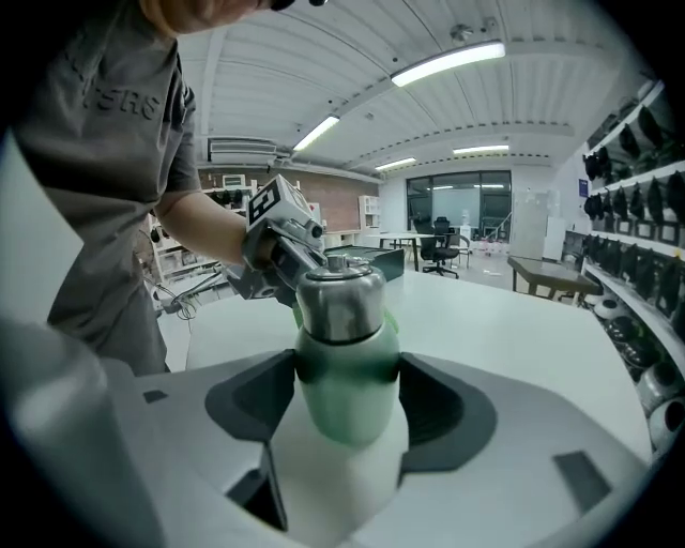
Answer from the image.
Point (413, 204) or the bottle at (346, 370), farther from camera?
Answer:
point (413, 204)
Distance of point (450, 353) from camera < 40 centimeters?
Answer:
yep
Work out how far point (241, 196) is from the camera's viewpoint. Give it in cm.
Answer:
267.0 centimeters
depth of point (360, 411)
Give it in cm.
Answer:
7.7 centimeters
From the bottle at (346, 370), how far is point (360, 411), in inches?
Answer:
1.4 inches
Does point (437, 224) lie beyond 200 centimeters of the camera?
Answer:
yep
